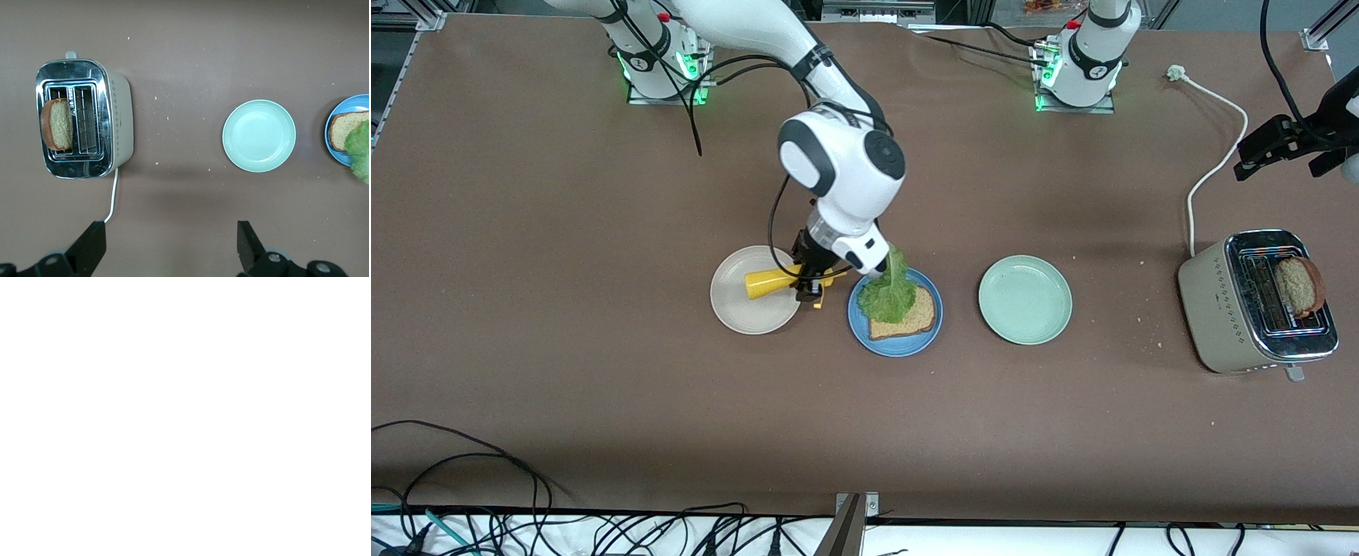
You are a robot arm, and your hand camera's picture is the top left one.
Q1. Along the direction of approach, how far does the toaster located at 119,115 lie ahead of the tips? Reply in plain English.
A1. About 348 millimeters, forward only.

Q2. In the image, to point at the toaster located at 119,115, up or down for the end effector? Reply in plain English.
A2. It's up.

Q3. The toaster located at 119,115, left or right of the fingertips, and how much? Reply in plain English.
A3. It's 142 millimeters left.

